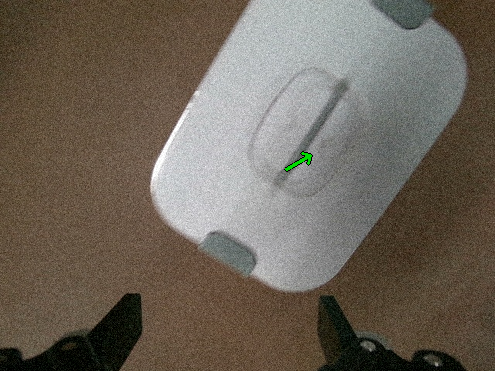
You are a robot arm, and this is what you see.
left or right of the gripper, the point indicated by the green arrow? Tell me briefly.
Confirmed: right.

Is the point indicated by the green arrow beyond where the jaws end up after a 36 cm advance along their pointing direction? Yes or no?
no

